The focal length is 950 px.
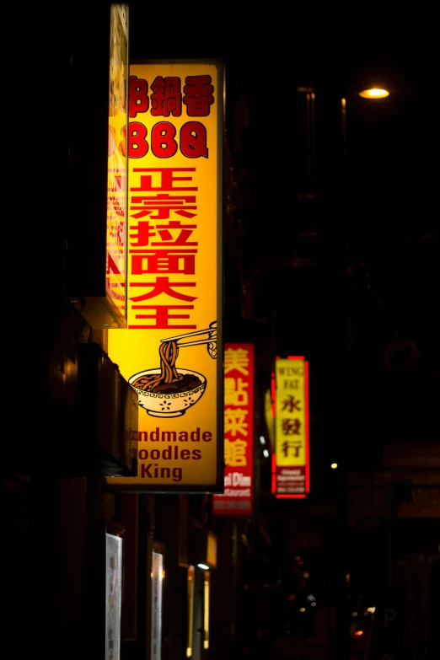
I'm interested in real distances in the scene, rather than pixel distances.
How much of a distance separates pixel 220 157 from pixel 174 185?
53cm

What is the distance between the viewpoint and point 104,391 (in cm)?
639

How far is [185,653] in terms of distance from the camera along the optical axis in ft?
50.1

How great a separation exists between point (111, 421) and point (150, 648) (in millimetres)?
5019

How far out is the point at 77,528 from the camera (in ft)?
23.6

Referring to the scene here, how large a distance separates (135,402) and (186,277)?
149 centimetres

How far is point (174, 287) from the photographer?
28.2 feet

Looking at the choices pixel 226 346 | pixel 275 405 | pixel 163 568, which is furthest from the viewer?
pixel 275 405

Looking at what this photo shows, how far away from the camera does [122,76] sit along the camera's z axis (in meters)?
7.38

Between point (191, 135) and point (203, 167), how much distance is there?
1.11ft

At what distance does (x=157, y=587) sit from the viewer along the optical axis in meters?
11.4

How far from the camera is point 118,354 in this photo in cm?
854

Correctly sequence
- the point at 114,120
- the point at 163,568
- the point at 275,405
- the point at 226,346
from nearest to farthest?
the point at 114,120 < the point at 163,568 < the point at 226,346 < the point at 275,405

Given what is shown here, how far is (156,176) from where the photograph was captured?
870 centimetres

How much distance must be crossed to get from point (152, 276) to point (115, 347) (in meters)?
0.72

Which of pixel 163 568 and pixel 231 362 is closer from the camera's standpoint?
pixel 163 568

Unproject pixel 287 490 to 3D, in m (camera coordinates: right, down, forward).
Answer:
(1.83, 4.37, 26.02)

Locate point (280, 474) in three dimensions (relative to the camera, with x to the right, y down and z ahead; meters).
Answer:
(1.66, 3.97, 26.25)

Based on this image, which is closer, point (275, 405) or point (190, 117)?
point (190, 117)

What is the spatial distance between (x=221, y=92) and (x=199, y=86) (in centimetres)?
21

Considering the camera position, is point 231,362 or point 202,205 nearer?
point 202,205

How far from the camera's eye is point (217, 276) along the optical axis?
8.67 metres

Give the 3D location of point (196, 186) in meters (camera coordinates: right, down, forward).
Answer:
(-0.21, -1.32, 8.80)
